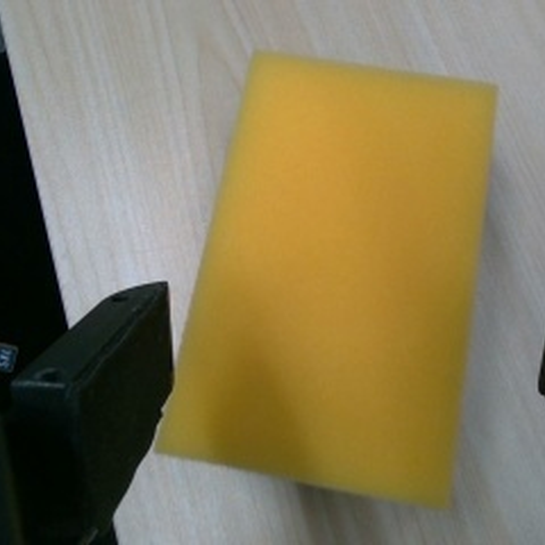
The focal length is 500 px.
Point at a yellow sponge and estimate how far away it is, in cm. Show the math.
Location: (344, 262)
Endpoints: (301, 479), (375, 68)
Size in the image = √((375 - 301)² + (479 - 68)²) = 418 px
Physical size ≈ 10.8 cm
Distance from the camera = focal length · physical size / size in the image = 500 · 10.8 / 418 = 12.9 cm
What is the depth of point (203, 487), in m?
0.145
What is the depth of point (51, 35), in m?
0.181
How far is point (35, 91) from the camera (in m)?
0.176
